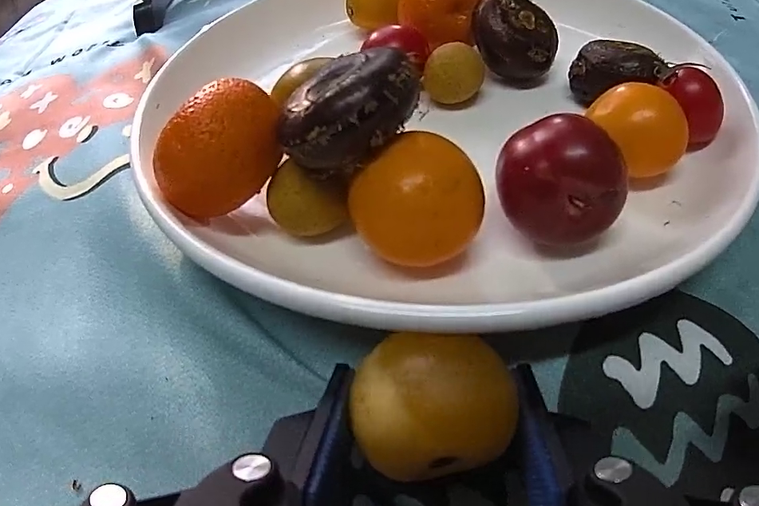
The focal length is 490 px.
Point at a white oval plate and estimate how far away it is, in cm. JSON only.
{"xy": [503, 286], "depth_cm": 14.0}
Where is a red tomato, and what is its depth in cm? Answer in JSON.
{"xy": [560, 171], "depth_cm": 12.7}
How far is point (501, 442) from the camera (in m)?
0.11
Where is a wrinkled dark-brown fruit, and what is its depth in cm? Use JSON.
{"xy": [361, 99], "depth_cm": 11.6}
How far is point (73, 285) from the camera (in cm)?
14.7
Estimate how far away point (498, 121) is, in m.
0.20
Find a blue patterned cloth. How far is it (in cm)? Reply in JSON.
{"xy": [15, 348], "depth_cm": 12.9}
